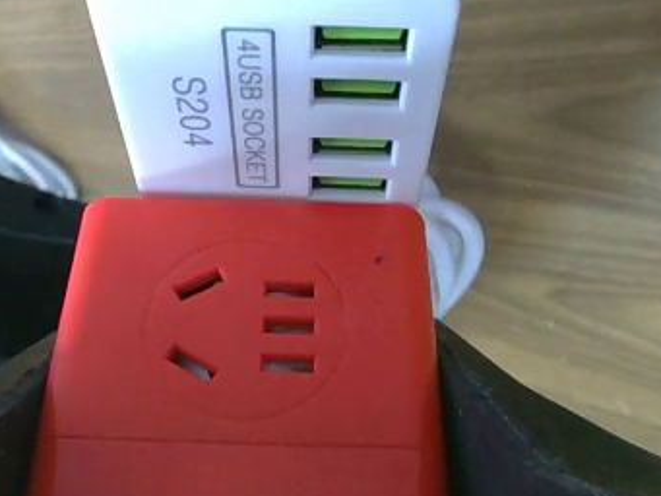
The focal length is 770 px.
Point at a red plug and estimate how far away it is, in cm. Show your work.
Pixel: (239, 458)
Edge pixels: (45, 405), (438, 420)
Apparent size = sqrt((438 - 45)**2 + (420 - 405)**2) = 393 px
Physical size ~ 5.5 cm
Depth = focal length * physical size / apparent size = 770 * 5.5 / 393 = 10.8 cm
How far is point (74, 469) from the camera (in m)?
0.10
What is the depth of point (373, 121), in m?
0.10
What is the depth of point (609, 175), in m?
0.22
